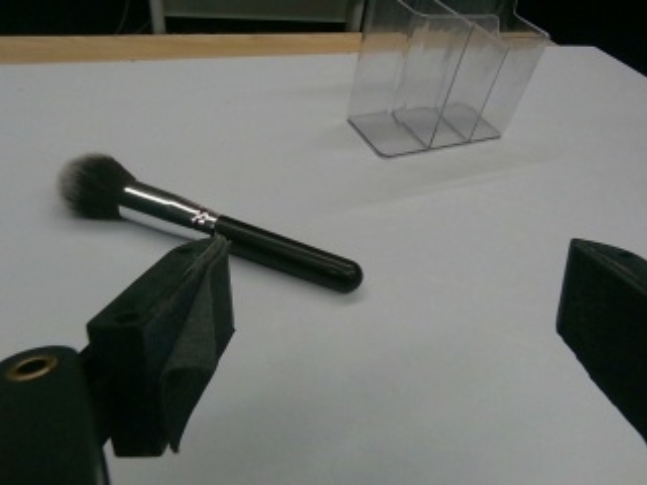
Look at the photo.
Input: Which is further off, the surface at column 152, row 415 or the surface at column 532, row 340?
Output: the surface at column 532, row 340
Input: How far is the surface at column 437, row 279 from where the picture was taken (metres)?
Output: about 0.24 m
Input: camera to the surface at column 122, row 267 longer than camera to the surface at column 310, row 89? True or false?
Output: false
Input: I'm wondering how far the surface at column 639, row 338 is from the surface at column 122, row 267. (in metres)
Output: about 0.21 m
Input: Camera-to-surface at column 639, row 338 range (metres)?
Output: about 0.07 m
